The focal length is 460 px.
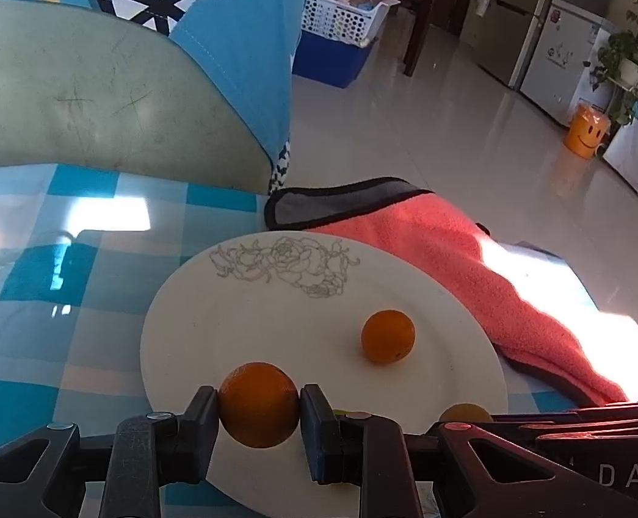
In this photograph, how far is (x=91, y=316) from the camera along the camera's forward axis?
9.09 inches

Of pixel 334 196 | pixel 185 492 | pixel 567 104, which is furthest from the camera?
pixel 567 104

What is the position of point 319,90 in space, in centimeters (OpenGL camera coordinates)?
(1.3, 62.8, -162.1)

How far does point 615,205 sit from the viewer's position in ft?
5.621

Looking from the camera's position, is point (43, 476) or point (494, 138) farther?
point (494, 138)

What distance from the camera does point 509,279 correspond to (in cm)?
32.2

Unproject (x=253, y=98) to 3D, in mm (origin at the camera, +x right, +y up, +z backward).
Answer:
(-47, 122, -327)

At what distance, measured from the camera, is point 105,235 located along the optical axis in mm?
287

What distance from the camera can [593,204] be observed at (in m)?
1.617

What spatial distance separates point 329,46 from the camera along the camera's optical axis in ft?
5.243

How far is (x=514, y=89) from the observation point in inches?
109.40

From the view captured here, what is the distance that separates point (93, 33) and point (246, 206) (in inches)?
7.07

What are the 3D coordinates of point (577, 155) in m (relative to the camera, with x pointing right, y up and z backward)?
(1.368, 0.555, -2.082)

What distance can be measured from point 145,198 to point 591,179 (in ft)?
6.999

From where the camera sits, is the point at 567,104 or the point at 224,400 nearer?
the point at 224,400

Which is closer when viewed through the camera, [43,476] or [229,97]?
[43,476]

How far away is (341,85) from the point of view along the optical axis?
5.589ft

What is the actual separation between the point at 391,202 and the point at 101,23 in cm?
25.4

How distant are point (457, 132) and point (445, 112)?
0.636 ft

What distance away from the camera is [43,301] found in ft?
0.750

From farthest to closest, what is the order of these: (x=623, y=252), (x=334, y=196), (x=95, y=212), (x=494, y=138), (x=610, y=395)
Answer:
(x=494, y=138) → (x=623, y=252) → (x=334, y=196) → (x=95, y=212) → (x=610, y=395)

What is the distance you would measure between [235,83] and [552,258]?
33.9 centimetres

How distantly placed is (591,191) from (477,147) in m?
0.617
